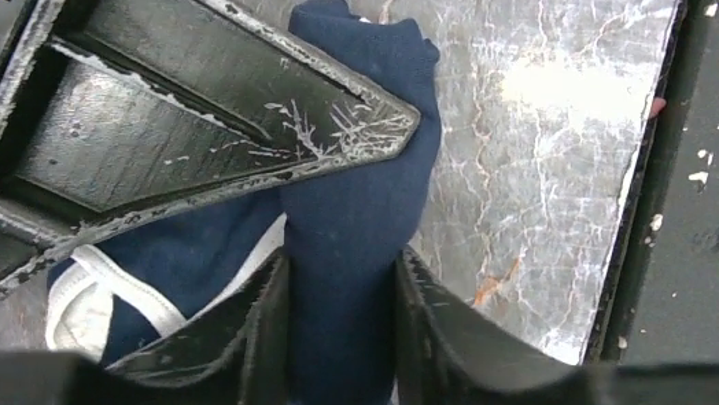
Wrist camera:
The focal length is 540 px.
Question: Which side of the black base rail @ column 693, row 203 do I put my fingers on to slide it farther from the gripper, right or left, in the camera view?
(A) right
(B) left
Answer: (B)

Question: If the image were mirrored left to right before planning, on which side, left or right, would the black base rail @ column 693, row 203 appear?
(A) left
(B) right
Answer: (A)

